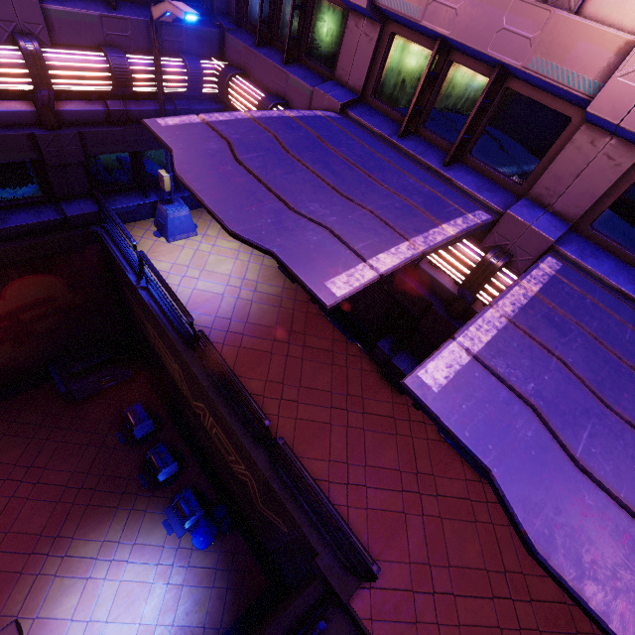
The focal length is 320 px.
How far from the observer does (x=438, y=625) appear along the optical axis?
5.98 meters

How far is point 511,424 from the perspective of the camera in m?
2.72

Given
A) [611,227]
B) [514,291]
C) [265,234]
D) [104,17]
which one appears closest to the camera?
[265,234]

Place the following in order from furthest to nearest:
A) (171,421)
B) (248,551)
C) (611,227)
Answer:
(171,421) → (248,551) → (611,227)

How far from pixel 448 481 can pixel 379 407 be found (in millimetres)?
2367

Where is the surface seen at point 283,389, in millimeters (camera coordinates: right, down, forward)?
(-891, 1873, 8266)

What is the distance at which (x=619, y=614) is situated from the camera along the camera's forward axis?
2033 millimetres

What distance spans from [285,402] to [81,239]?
8015 mm

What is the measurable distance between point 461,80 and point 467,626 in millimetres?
10222

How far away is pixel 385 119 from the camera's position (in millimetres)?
6770

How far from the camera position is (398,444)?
809cm

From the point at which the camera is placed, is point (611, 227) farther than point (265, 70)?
No

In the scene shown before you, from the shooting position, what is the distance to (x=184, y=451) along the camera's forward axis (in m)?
11.9

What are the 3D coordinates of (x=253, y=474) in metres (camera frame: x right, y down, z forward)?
(-1.50, 3.69, 7.46)

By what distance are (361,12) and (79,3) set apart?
6.08 metres

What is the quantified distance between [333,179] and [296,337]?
549cm

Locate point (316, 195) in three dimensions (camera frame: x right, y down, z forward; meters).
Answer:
(-0.02, -1.65, 4.30)

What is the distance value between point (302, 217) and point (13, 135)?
27.3ft

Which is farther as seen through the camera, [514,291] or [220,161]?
[220,161]

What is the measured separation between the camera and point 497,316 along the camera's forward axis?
3566 millimetres

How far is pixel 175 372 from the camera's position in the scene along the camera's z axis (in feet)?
31.8

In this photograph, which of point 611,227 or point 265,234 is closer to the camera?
point 265,234

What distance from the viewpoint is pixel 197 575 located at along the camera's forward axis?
9797 millimetres
